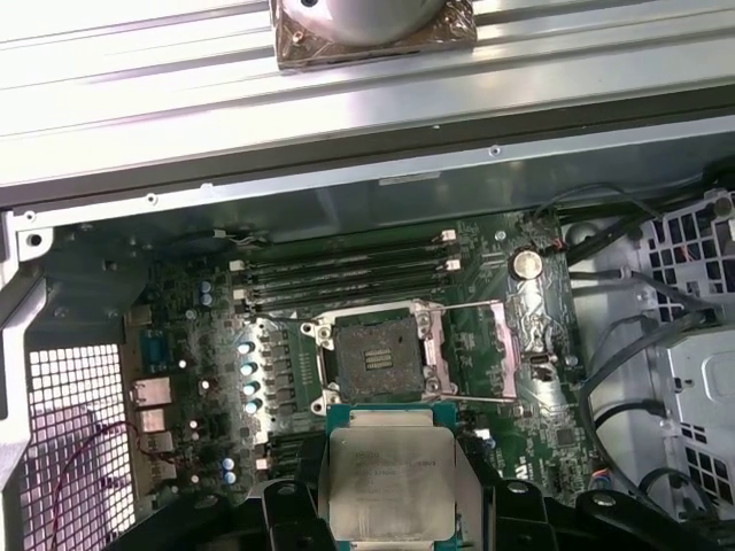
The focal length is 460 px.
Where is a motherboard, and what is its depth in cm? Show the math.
Position in the image: (256, 335)
Endpoints: (130, 391), (578, 354)
Apparent span = sqrt((578 - 130)^2 + (391 - 354)^2) = 450 px
Actual span ≈ 30.3 cm
Depth = focal length * actual span / apparent span = 460 * 30.3 / 450 = 31.0 cm
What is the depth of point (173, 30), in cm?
36.3
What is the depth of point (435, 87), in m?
0.36
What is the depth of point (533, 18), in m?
0.36
